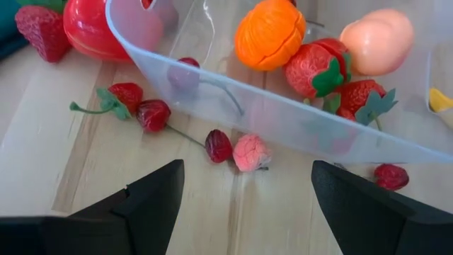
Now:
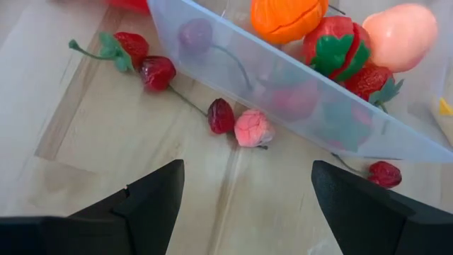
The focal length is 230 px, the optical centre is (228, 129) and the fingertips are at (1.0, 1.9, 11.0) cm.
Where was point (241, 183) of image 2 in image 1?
[249, 205]
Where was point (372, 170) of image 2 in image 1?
[377, 174]
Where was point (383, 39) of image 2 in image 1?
[363, 47]
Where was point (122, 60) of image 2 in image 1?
[120, 110]
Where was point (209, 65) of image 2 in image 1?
[201, 99]
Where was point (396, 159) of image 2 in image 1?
[400, 162]
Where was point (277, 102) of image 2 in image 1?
[270, 123]
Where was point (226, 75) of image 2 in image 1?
[218, 105]
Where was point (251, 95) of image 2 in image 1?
[245, 121]
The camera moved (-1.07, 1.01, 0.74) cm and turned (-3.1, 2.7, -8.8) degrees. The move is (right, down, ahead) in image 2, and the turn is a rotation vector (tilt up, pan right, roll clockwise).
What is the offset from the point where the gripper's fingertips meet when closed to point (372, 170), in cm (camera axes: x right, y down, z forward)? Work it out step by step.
In image 1: (377, 174)
Lens distortion: small
Corrected for the turn = (377, 174) rotated by (3.1, -2.7, 8.8) degrees = (353, 181)
Shift in x = 353 − 372 = -19 px
Pixels from centre = 353 − 228 = 125 px
Depth = (focal length × move right − pixels from centre × move ahead) ÷ shift = (230 × (-1.07) − 125 × 0.74) ÷ (-19) = (-246.1 − 92.5) ÷ (-19) = -338.6 ÷ (-19) = 17.8 cm
Right of the camera ≈ 11.3 cm
Down from the camera ≈ 3.2 cm
Offset = (right, down, depth) − fingertips = (11.3, 3.2, 17.8) − (1.0, 1.9, 11.0) = (10.3, 1.3, 6.8) cm
Between the fingers? no
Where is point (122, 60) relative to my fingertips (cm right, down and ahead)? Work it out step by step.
In image 1: (120, 110)
Lens distortion: small
Corrected for the turn = (120, 110) rotated by (3.1, -2.7, 8.8) degrees = (111, 79)
Shift in y = 79 − 60 = 19 px
Pixels from centre = 79 − 129 = -50 px
Depth = (focal length × move down − pixels from centre × move ahead) ÷ shift = (230 × 1.01 − (-50) × 0.74) ÷ 19 = (232.3 − (-37)) ÷ 19 = 269.3 ÷ 19 = 14.2 cm
Right of the camera = (x − centre x) × depth ÷ focal length = (122 − 228) × 14.2 ÷ 230 = -6.5 cm
Down from the camera = (y − centre y) × depth ÷ focal length = (60 − 129) × 14.2 ÷ 230 = -4.3 cm
Offset = (right, down, depth) − fingertips = (-6.5, -4.3, 14.2) − (1.0, 1.9, 11.0) = (-7.5, -6.2, 3.2) cm
Between the fingers? no
